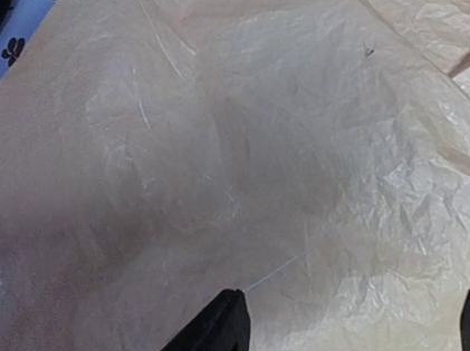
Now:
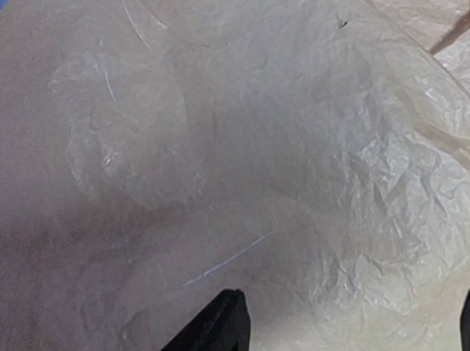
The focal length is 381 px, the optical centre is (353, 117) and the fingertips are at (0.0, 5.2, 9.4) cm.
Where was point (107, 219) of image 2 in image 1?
[144, 241]
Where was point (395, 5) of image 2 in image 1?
[415, 28]
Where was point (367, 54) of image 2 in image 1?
[393, 81]
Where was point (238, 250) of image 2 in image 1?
[272, 269]
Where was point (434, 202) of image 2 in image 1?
[456, 221]
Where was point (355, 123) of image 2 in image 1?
[383, 148]
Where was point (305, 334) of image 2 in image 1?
[335, 347]
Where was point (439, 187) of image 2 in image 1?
[460, 207]
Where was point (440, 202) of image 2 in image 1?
[461, 221]
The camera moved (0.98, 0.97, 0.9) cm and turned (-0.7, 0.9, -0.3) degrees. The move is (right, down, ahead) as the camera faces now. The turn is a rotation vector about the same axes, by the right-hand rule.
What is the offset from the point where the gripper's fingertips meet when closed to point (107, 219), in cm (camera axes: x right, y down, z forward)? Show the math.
Same point in image 1: (144, 241)
Lens distortion: too large to triangulate
Depth by eye ≈ 13.5 cm
Right of the camera ≈ -10.5 cm
Down from the camera ≈ 4.3 cm
From the fingertips = (right, down, depth) - fingertips = (-10.5, 4.3, 13.5) - (0.0, 5.2, 9.4) = (-10.5, -0.9, 4.1) cm
Between the fingers? no
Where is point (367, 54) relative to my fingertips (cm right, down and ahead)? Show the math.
Same point in image 1: (393, 81)
Lens distortion: small
Without the rotation = (393, 81) rotated by (0.7, -0.9, 0.3) degrees = (387, 77)
Disparity in y = 77 - 54 = 23 px
Pixels from centre = 77 - 117 = -40 px
Depth = (focal length · move down - pixels from centre · move ahead) / disparity = (381 · 0.97 - (-40) · 0.9) / 23 = (369.57 - (-36)) / 23 = 405.57 / 23 = 17.6 cm
Right of the camera = (x - centre x) · depth / focal length = (367 - 353) · 17.6 / 381 = 0.6 cm
Down from the camera = (y - centre y) · depth / focal length = (54 - 117) · 17.6 / 381 = -2.9 cm
From the fingertips = (right, down, depth) - fingertips = (0.6, -2.9, 17.6) - (0.0, 5.2, 9.4) = (0.6, -8.1, 8.2) cm
Between the fingers? no
